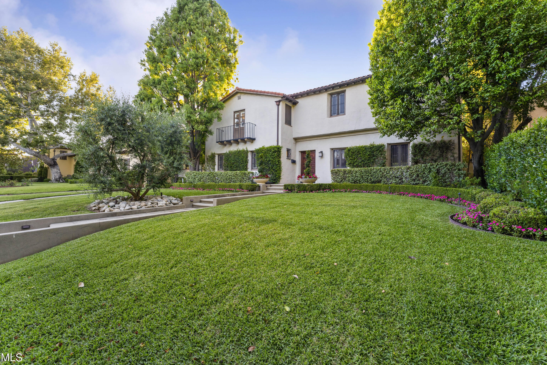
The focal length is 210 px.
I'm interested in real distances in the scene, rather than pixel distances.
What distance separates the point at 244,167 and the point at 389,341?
1357cm

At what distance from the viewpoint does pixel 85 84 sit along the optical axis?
2264cm

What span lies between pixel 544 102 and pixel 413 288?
38.5 ft

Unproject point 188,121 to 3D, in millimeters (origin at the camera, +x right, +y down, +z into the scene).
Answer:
(-6053, -4287, 14740)

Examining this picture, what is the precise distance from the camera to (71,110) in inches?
845

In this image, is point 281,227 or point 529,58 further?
point 529,58

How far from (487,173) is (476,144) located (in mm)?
1502

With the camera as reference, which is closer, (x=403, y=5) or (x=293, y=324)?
(x=293, y=324)

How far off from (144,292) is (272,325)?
5.23 ft

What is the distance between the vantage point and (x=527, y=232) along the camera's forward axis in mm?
3347

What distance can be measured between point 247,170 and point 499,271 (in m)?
12.9

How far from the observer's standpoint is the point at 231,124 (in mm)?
15759

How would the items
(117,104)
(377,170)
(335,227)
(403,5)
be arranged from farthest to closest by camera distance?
1. (377,170)
2. (403,5)
3. (117,104)
4. (335,227)

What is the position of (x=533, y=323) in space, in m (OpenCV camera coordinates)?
(2.23, 1.21, 1.78)

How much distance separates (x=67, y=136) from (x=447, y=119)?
1283 centimetres

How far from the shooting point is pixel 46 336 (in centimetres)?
198

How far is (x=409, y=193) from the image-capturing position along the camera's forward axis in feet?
29.6

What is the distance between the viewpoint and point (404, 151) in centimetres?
1132

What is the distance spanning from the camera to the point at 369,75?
11.4 metres

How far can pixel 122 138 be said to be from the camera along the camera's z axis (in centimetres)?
632

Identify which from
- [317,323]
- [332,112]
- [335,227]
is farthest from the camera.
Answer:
[332,112]

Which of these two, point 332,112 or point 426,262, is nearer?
point 426,262

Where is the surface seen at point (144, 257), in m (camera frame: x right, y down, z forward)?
(-1.99, 1.16, 3.22)
